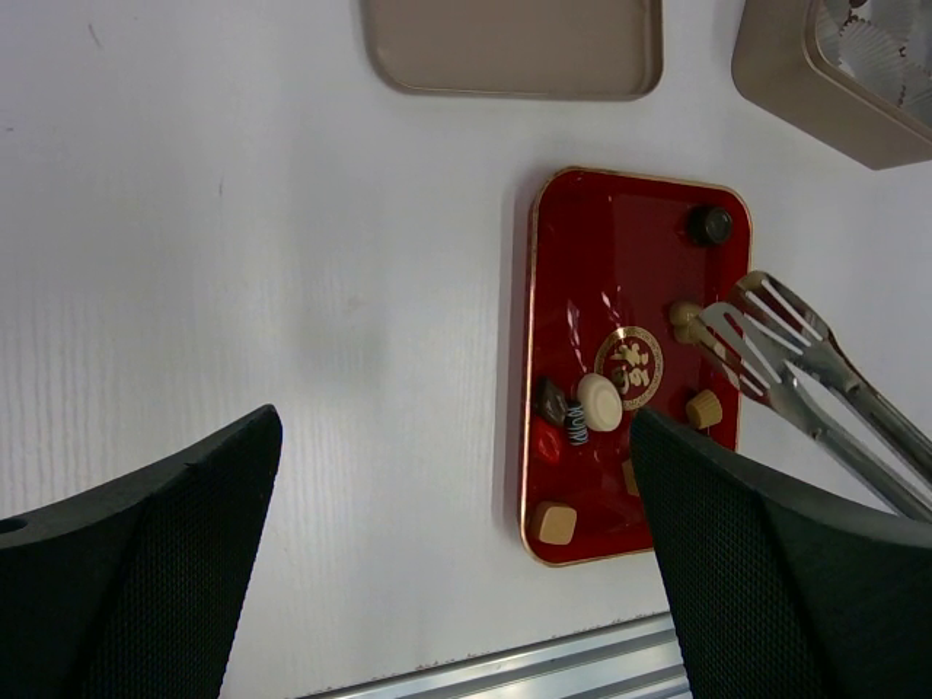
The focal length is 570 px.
Looking at this frame, should the TCP go left to align with the red tray @ (613, 258)? (Y/N)
Answer:
N.
Advance the TCP 0.31 metres along its approach direction: would it remain short of the red tray @ (613, 258)? (Y/N)
Answer:
N.
